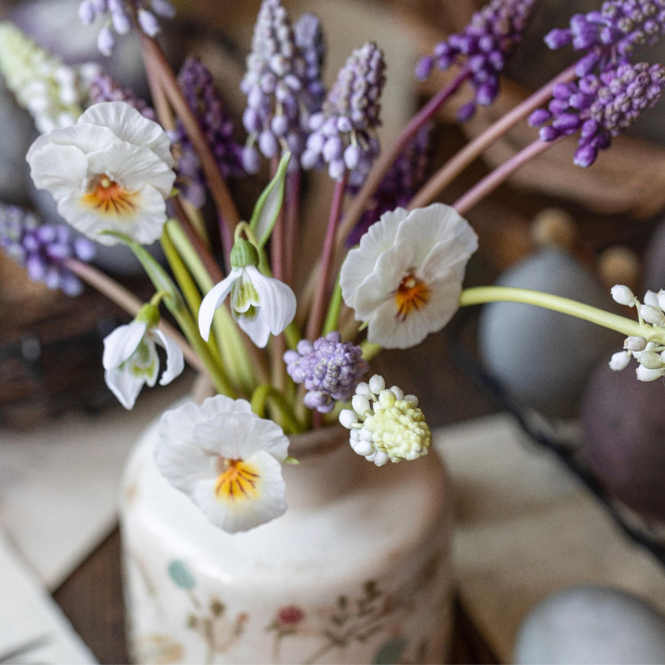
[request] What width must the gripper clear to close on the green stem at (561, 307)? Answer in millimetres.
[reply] My estimate is 3 mm.
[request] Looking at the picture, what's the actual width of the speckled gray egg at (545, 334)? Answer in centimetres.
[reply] About 5 cm.
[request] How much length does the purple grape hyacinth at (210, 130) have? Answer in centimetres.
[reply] About 4 cm.
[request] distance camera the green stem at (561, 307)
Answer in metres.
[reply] Approximately 0.23 m.
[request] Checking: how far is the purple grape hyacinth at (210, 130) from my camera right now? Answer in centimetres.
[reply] Depth: 26 cm.
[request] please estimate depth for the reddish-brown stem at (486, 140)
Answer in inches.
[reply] I'd estimate 10 in.
